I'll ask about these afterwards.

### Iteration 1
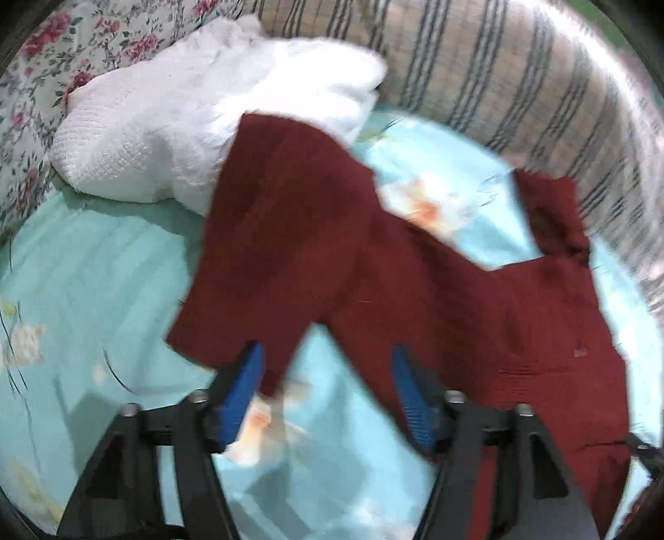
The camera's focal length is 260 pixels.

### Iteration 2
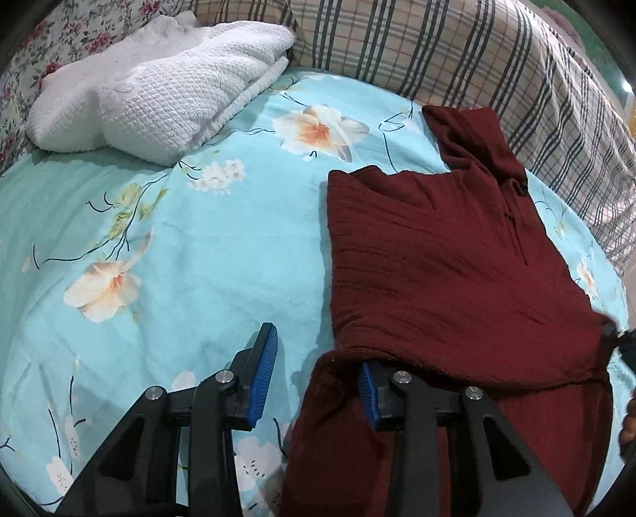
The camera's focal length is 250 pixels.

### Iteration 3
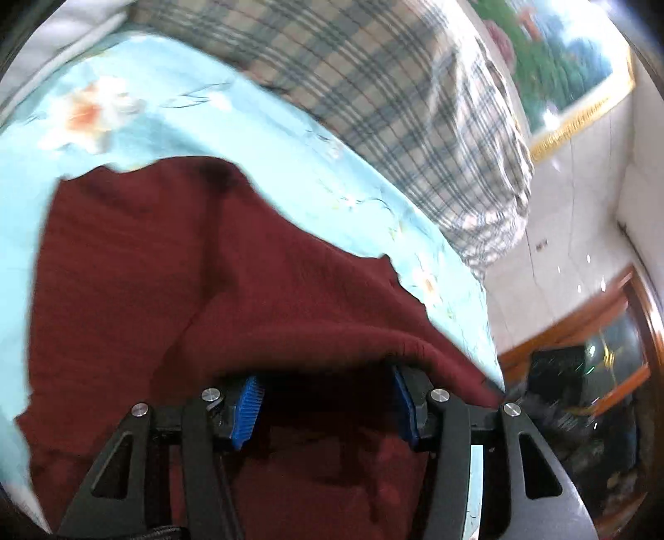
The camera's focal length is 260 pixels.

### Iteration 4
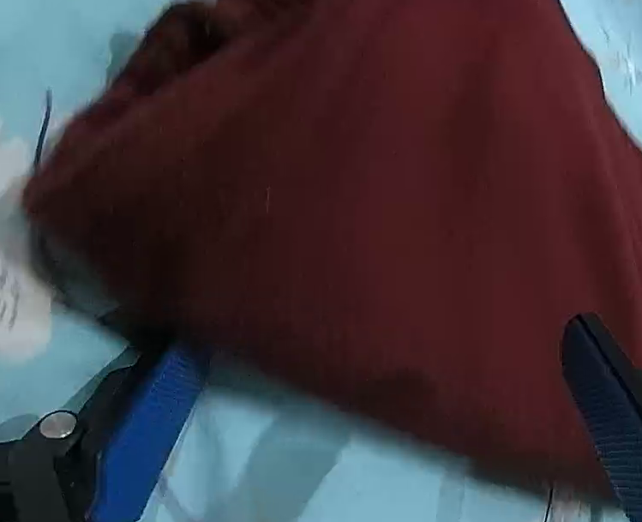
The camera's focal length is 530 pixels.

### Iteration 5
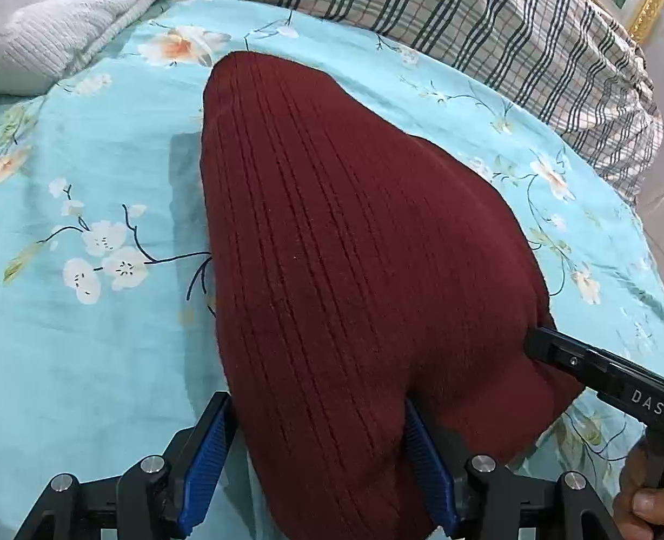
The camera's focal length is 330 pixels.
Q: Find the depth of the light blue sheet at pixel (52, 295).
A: 11.3 cm
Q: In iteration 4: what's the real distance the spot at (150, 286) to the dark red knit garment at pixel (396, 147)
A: 7.4 cm
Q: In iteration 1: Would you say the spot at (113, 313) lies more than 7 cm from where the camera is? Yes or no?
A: yes
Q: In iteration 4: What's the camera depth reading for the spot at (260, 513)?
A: 11.4 cm
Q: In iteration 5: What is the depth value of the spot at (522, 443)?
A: 13.3 cm
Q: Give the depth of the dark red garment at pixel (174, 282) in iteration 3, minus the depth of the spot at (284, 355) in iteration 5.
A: 3.9 cm
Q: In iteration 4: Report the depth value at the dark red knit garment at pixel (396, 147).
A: 13.8 cm
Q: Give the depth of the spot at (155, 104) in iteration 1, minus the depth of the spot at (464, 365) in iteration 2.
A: 5.3 cm
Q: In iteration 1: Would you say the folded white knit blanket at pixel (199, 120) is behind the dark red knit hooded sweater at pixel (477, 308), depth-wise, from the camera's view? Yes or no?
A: no
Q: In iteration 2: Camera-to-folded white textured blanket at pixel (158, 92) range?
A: 14.5 cm
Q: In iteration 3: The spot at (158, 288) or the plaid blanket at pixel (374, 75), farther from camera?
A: the plaid blanket at pixel (374, 75)
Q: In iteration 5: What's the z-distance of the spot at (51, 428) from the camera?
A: 8.3 cm
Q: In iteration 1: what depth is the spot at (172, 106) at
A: 15.0 cm
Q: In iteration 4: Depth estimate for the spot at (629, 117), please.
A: 38.2 cm
